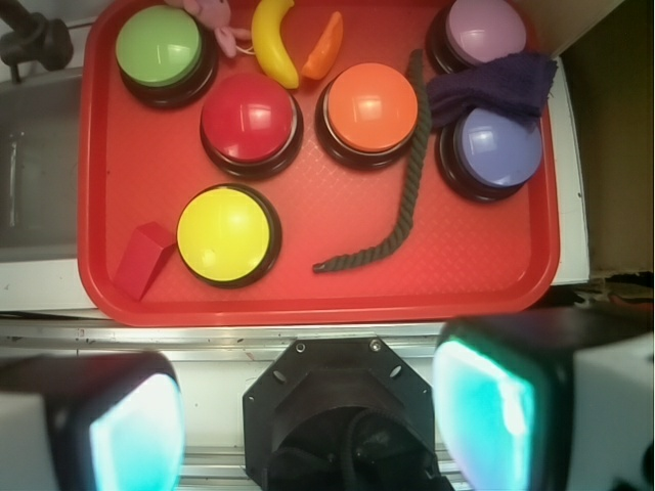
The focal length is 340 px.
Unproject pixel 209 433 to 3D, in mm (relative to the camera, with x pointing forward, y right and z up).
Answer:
(279, -86, -155)

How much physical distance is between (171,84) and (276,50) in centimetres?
9.2

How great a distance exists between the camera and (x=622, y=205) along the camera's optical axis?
0.897 feet

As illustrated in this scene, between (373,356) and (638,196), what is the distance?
0.263 m

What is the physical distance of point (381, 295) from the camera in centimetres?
29.1

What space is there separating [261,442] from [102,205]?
0.792 feet

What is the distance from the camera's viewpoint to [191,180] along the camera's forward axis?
29.3cm

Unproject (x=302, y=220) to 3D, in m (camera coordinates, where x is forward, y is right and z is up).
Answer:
(0.293, -0.008, 0.026)

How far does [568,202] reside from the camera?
30.3cm

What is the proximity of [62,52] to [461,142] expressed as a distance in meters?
0.365

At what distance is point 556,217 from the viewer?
0.926 ft

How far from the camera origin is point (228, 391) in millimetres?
281

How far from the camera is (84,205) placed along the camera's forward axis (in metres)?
0.278

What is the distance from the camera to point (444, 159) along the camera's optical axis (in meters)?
0.287

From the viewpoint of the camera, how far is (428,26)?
11.97 inches

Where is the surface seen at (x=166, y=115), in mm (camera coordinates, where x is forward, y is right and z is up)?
(295, -129, 121)

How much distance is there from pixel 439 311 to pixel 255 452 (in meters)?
0.190

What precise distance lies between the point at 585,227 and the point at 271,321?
12.01 inches
